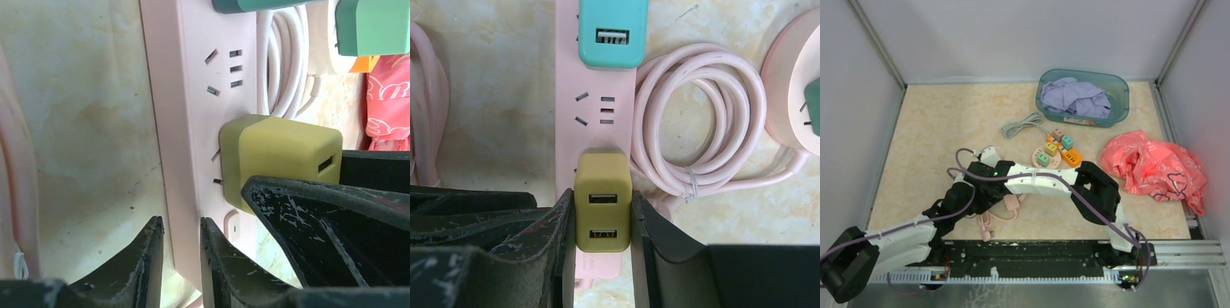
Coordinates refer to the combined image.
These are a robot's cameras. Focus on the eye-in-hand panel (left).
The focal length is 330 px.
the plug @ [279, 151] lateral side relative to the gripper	right
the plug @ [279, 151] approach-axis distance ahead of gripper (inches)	0.3
